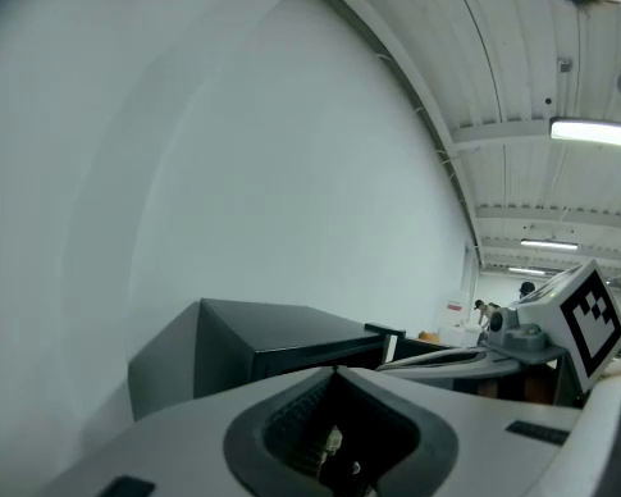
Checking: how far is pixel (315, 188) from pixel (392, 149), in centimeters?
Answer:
73.1 cm
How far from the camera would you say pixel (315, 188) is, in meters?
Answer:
0.724 m
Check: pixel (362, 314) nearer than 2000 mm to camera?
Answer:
yes
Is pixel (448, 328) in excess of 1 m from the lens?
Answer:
yes
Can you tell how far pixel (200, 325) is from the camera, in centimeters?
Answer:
43.6 cm
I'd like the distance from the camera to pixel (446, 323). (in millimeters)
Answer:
1941 mm
